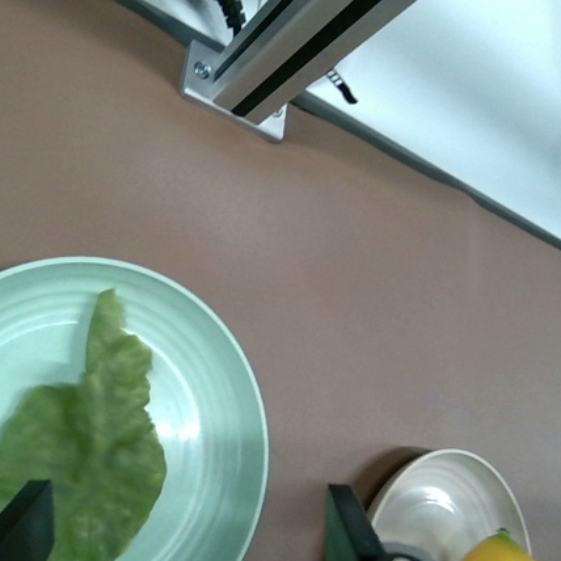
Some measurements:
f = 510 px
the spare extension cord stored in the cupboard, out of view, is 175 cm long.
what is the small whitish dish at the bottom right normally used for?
holding food

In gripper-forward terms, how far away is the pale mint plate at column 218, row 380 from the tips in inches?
~5.2 inches

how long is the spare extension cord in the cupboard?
the spare extension cord is 175 cm long.

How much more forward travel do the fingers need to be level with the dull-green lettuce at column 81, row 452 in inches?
~3.4 inches

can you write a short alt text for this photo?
a robot gripper's view of a brown table with a leafy green on a plate and a small bowl near the corner.

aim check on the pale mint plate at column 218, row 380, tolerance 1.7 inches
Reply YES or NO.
YES

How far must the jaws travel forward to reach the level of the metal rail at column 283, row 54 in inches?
~5.3 inches

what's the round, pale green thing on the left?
it's a plate.

